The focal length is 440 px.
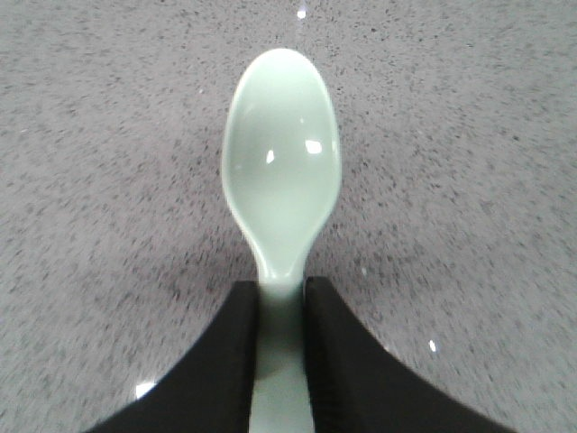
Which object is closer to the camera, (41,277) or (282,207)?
(282,207)

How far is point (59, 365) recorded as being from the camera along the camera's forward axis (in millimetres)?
258

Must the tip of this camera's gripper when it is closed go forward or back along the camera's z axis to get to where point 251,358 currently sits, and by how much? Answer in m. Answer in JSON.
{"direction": "back", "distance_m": 0.027}

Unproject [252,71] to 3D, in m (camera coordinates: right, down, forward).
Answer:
(-0.007, -0.032, 0.115)

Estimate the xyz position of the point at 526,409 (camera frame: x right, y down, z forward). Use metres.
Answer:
(0.141, 0.121, 0.254)

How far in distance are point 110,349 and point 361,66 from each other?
0.235 meters

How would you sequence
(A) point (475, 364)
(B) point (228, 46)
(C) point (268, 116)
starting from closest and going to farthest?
(C) point (268, 116) → (A) point (475, 364) → (B) point (228, 46)

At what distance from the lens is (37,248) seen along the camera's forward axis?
0.271m

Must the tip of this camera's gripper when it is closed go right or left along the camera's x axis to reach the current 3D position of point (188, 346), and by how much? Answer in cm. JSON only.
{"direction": "left", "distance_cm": 5.3}

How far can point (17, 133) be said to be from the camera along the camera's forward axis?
0.285 meters

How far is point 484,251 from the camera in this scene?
0.891 ft

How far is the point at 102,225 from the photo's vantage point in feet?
0.899

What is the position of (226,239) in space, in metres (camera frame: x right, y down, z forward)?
(-0.032, 0.026, 0.273)

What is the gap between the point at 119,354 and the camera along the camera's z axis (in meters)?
0.260

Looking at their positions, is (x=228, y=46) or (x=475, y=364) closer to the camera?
(x=475, y=364)

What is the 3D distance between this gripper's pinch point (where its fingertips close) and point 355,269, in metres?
0.157

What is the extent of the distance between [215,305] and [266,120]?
0.181 m

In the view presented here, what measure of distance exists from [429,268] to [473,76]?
130mm

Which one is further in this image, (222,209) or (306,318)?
(222,209)

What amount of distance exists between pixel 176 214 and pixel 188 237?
0.055 ft

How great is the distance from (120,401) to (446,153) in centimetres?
24.6

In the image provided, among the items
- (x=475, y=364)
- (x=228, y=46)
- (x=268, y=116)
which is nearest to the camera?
(x=268, y=116)

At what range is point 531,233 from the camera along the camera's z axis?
0.898 feet

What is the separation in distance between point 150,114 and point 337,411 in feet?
0.819

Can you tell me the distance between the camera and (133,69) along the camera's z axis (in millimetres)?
294

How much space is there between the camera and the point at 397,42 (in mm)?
299

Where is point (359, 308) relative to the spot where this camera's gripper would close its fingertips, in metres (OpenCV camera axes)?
(0.047, 0.037, 0.144)
